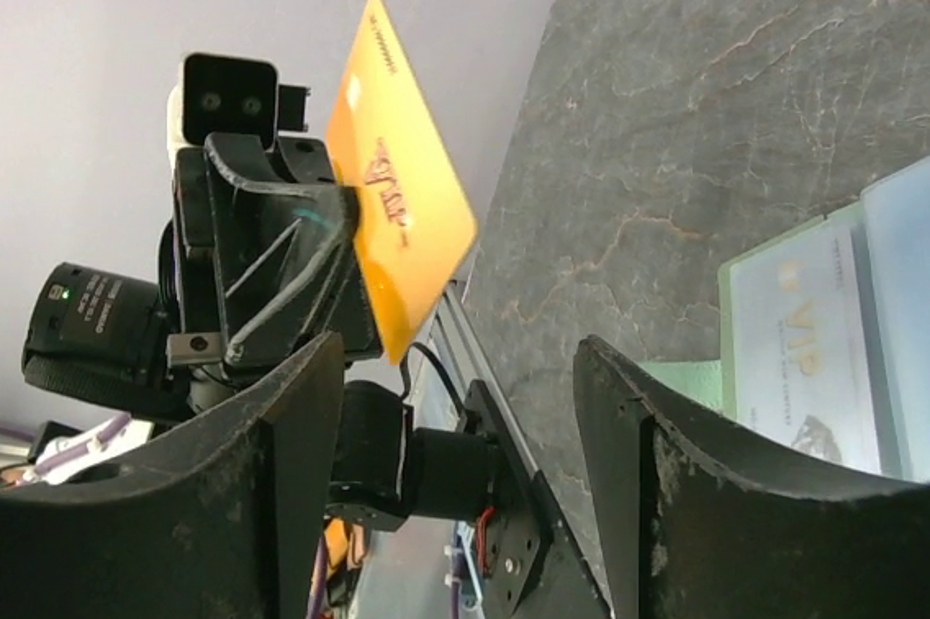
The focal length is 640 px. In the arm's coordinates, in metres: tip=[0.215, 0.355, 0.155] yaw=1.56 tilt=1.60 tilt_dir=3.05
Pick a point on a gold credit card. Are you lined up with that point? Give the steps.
Gold credit card: at (415, 233)
Going straight down, the gripper lands at: (887, 450)
Offset right in the picture: about 0.016 m, after correcting for the viewing angle (in raw pixels, the point is left of the landing spot)
Offset up in the picture: about 0.017 m
Picture right, in the arm's axes = (cos(yaw), sin(yaw)) = (cos(1.56), sin(1.56)) = (0.011, 1.000)
Picture up, in the arm's axes = (-sin(yaw), cos(yaw)) = (-1.000, 0.011)
Move = offset right * picture right + offset up * picture up = 0.016 * (0.011, 1.000) + 0.017 * (-1.000, 0.011) = (-0.017, 0.016) m
Goal = tip + move = (0.215, 0.355) + (-0.017, 0.016) = (0.198, 0.371) m
Length of the move = sqrt((-0.017)^2 + 0.016^2) = 0.023 m
Lined up (within 0.02 m)? 0.023 >= 0.02, so no
